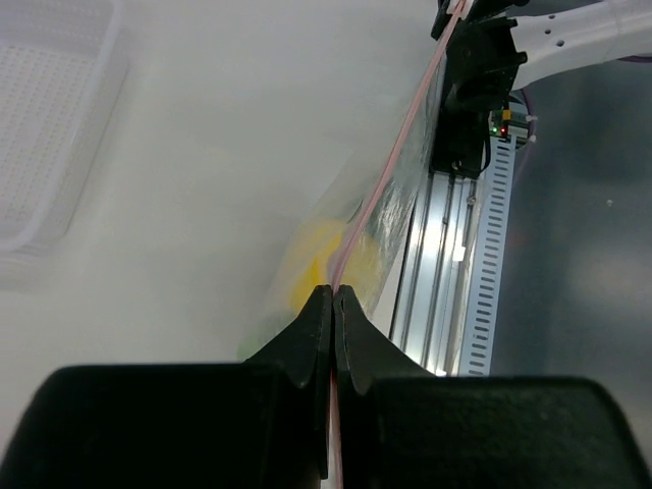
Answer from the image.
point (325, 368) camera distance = 8.7 centimeters
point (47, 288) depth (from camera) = 50.7 centimeters
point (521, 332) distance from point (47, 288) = 61.4 centimeters
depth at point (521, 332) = 51.2 centimeters
